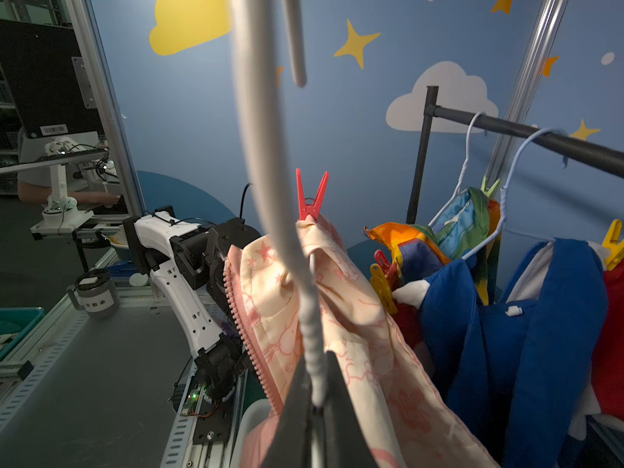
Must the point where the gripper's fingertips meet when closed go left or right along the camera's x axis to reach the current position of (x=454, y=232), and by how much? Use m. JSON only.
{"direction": "right", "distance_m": 0.234}

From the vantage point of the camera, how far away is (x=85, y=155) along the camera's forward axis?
2.655ft

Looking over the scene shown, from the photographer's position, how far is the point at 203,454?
541 mm

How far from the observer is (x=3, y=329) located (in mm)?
931

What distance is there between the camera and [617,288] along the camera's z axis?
11.41 inches

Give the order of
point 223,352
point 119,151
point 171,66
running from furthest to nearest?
point 119,151
point 171,66
point 223,352

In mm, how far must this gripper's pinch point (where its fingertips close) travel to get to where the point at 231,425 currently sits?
615

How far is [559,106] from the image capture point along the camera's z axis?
1.998ft

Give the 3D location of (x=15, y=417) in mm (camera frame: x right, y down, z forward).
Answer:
(-643, 370, 584)

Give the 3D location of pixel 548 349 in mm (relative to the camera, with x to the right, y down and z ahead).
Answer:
(263, 119, 298)

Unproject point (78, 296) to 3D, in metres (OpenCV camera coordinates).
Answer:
(-0.681, 0.169, 0.770)

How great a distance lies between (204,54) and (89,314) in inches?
30.71

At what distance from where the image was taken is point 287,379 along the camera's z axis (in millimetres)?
163

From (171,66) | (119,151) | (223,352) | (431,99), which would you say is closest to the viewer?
(431,99)

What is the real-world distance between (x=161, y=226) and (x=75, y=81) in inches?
22.03

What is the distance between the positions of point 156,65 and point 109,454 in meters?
0.781

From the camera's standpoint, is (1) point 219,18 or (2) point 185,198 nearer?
(1) point 219,18

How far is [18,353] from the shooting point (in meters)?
0.703

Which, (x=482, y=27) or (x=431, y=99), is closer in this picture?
(x=431, y=99)

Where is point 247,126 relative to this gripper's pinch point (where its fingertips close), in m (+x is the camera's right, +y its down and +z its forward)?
(-0.014, -0.068, -0.042)

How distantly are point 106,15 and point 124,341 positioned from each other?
75.7 cm

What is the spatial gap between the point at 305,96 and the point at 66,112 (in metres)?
0.643

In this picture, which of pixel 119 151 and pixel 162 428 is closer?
pixel 162 428

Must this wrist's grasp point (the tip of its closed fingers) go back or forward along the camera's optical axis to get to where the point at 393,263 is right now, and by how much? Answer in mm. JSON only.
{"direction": "forward", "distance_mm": 255}

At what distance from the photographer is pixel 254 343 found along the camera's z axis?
16.7cm

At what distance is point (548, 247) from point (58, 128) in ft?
3.471

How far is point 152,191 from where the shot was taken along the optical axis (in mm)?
739
